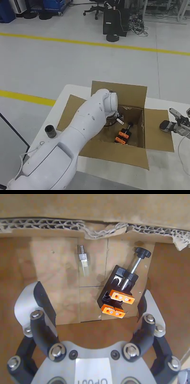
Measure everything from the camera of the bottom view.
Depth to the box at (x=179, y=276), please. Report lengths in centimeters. About 17.0 centimeters
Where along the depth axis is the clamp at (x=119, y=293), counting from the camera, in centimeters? About 21.0 centimeters
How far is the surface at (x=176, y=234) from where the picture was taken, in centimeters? About 6.5 centimeters
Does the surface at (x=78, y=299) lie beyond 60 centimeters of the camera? No
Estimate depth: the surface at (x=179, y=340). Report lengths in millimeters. About 177 millimeters
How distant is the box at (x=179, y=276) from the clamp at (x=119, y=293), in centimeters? About 11.2 centimeters
